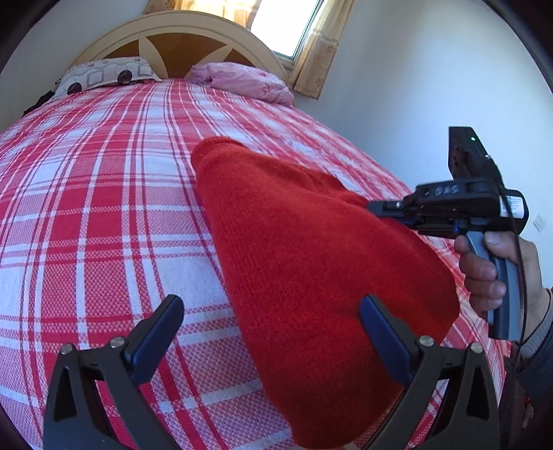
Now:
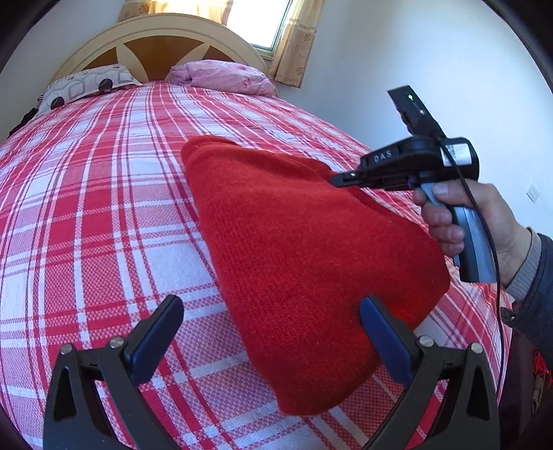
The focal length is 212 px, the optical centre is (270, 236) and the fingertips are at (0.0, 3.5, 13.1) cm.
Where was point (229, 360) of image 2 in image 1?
[243, 387]
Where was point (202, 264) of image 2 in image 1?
[218, 282]
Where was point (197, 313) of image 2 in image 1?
[211, 335]
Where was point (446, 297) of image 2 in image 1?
[454, 328]
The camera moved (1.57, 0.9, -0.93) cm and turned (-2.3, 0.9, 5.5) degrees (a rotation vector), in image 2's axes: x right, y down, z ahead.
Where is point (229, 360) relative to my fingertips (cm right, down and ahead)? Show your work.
In image 1: (243, 387)
Lens distortion: too large to triangulate
Depth by eye ≈ 11.1 cm
Right of the camera ≈ -2.5 cm
Down from the camera ≈ 7.5 cm
From the fingertips = (right, down, depth) - fingertips = (-2.5, 7.5, 11.1) - (0.0, 3.5, 13.1) = (-2.5, 4.0, -2.0) cm
Between the fingers? no
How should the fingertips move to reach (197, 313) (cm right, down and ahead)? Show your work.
In image 1: (211, 335)
Lens distortion: noticeable, but triangulation still works here
Without the rotation = (211, 335) rotated by (2.3, -0.9, -5.5) degrees = (218, 330)
Parallax in x = 218 - 197 = 21 px
Pixels from centre = 218 - 270 = -52 px
Depth = (focal length * move right - pixels from centre * move ahead) / parallax = (212 * 1.57 - (-52) * (-0.93)) / 21 = (332.84 - 48.36) / 21 = 284.48 / 21 = 13.5 cm
Right of the camera ≈ -5.1 cm
Down from the camera ≈ 5.4 cm
From the fingertips = (right, down, depth) - fingertips = (-5.1, 5.4, 13.5) - (0.0, 3.5, 13.1) = (-5.1, 1.9, 0.4) cm
Between the fingers? no
